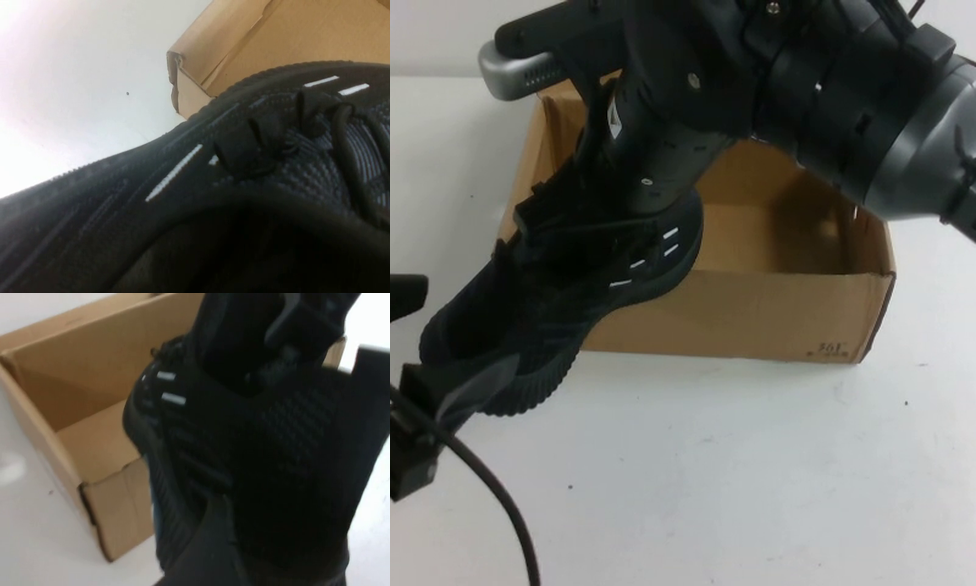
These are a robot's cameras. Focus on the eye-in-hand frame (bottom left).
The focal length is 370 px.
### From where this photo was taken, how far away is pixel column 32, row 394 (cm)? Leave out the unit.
42.2

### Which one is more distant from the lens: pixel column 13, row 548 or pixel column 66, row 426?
pixel column 66, row 426

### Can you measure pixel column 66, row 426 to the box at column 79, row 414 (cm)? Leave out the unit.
2.3

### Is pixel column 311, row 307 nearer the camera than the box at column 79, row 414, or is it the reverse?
pixel column 311, row 307

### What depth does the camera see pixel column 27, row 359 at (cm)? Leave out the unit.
39.5

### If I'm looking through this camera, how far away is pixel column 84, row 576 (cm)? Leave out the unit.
36.0

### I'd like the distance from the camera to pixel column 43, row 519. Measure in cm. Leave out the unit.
40.4

